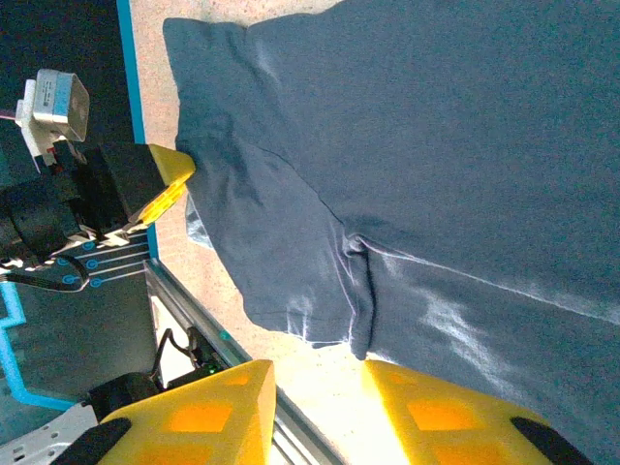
Input: Sideways and up-down adjustment to point the claw at the blue cloth at column 403, row 186 in inches?
Output: right: 1.9, up: 0.2
Input: Ignoring left-right and up-down, how far ahead of the fingers along the approach axis is the blue cloth at column 403, row 186 in inches?
Output: 5.2
